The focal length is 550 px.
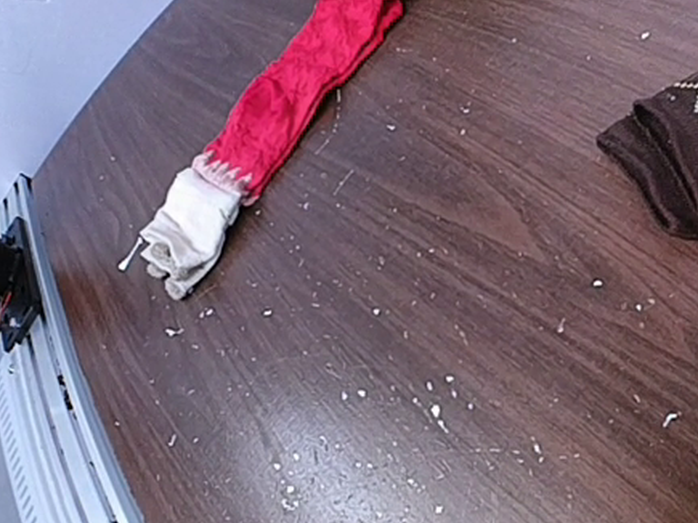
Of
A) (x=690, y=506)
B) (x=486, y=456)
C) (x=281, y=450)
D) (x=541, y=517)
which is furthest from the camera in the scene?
(x=281, y=450)

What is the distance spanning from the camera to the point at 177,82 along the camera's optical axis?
0.511 meters

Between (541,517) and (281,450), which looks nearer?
(541,517)

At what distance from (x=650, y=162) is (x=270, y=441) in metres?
0.232

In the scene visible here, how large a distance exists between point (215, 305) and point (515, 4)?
0.894ft

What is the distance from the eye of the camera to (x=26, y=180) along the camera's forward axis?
67.2 cm

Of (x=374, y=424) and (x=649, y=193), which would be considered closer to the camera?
(x=649, y=193)

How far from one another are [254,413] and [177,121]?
0.980 ft

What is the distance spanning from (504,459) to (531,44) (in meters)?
0.232

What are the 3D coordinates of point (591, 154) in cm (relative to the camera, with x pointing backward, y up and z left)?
(-24.4, 5.3, -11.7)

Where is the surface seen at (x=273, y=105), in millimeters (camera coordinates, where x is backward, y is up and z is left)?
(-371, 110, 54)

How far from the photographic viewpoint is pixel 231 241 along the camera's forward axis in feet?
1.166

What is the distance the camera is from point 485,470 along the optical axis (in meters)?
0.211

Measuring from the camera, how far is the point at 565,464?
19.4 centimetres

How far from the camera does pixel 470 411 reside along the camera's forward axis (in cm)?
22.5

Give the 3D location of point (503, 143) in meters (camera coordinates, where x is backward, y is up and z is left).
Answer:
(-0.274, 0.063, -0.080)

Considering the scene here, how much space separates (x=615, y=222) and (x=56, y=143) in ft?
2.223

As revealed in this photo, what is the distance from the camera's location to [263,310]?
1.033ft

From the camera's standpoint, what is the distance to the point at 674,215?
0.638 feet

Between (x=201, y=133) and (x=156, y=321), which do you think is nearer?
(x=156, y=321)

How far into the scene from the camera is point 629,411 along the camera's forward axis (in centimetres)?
18.9

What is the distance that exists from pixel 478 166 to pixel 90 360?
1.067 ft

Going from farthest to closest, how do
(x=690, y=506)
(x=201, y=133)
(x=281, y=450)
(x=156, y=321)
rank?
(x=201, y=133)
(x=156, y=321)
(x=281, y=450)
(x=690, y=506)
